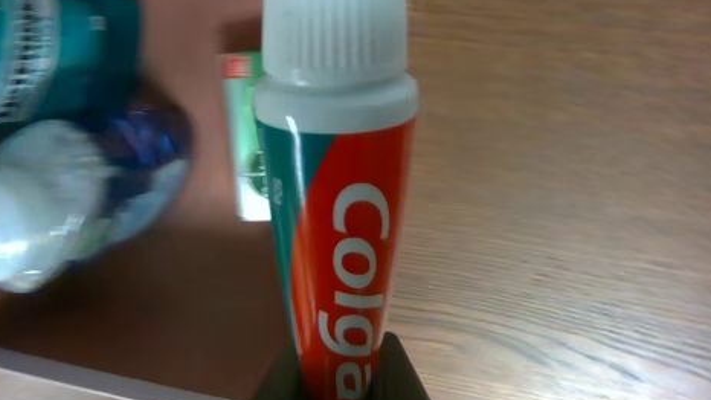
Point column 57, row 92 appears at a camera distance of 219 mm.
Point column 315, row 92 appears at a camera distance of 59 mm.
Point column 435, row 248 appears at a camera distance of 281 mm.
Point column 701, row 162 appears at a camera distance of 254 mm.
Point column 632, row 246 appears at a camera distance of 268 mm.
